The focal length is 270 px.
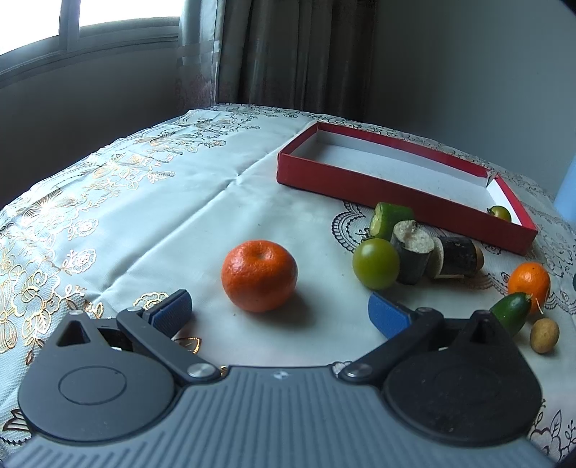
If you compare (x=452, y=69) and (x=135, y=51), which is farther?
(x=452, y=69)

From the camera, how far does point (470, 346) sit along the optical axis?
0.197 feet

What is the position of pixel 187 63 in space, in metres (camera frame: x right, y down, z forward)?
(-0.280, -0.496, 0.661)

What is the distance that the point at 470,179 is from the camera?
0.35 meters

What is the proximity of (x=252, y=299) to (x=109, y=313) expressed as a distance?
92 millimetres

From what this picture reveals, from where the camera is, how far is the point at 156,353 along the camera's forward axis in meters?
0.07

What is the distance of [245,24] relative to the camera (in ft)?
1.98

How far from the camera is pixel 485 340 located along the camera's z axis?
7.2cm

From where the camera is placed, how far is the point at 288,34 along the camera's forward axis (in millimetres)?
710

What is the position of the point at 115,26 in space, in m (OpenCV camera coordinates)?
(-0.485, -0.595, 0.501)

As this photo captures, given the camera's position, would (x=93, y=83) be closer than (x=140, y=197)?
No

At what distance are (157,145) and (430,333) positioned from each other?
16.55 inches

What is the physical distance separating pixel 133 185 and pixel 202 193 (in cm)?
8.9

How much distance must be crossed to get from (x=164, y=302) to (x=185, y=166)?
239 mm

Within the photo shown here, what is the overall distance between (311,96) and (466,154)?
1.997ft

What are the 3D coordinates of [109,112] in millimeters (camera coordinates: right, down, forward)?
(-516, -349, 633)

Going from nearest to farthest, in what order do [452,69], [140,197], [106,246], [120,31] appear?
1. [106,246]
2. [140,197]
3. [120,31]
4. [452,69]

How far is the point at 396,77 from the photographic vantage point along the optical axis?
1.04 meters

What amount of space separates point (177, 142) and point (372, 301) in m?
0.37

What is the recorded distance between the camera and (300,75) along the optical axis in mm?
834

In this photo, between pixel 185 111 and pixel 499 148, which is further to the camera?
pixel 499 148

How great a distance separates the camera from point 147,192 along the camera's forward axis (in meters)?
0.26

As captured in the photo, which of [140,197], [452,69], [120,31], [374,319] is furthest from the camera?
[452,69]
